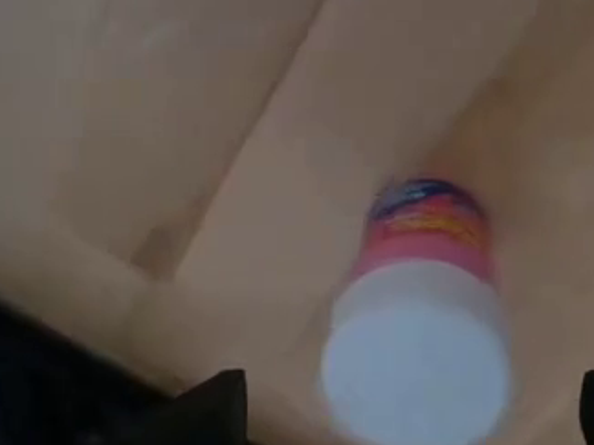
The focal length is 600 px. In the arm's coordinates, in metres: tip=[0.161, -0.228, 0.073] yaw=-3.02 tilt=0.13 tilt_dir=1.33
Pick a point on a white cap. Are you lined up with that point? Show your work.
White cap: pixel (415, 367)
Going straight down, the gripper lands at: (421, 367)
Gap right in the picture ≈ -0.001 m
Gap up in the picture ≈ 0.000 m
Picture right, in the arm's axes = (cos(yaw), sin(yaw)) = (cos(-3.02), sin(-3.02)) = (-0.993, -0.121)
Picture up, in the arm's axes = (-sin(yaw), cos(yaw)) = (0.121, -0.993)
Move = gap right × picture right + gap up × picture up = -0.001 × (-0.993, -0.121) + 0.000 × (0.121, -0.993) = (0.001, 0.000) m
Goal = tip + move = (0.161, -0.228) + (0.001, 0.000) = (0.162, -0.228) m
Distance to move = √(0.001² + 0.000²) = 0.001 m
Lined up (within 0.02 m)? 0.001 < 0.02, so yes
